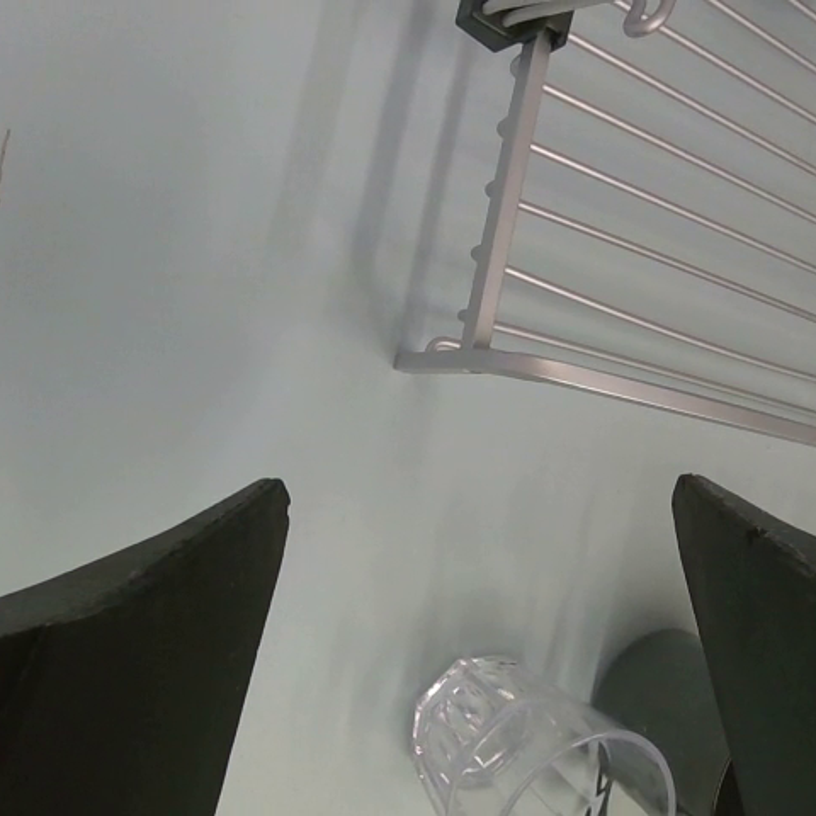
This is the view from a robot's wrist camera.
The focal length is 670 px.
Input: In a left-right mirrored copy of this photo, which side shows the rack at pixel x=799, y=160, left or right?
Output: left
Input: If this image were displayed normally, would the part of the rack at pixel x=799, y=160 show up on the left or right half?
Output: right
